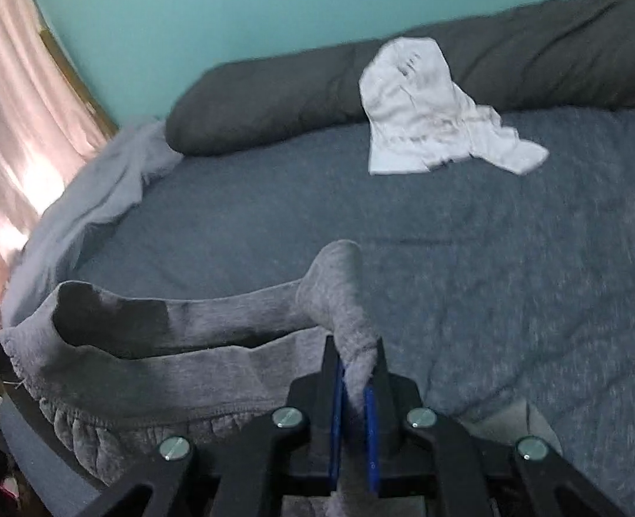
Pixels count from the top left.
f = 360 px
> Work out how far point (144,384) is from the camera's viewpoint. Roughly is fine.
16 cm.
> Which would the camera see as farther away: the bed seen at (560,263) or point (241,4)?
Point (241,4).
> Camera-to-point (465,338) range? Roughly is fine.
41 cm.
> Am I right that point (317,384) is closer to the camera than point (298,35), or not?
Yep.
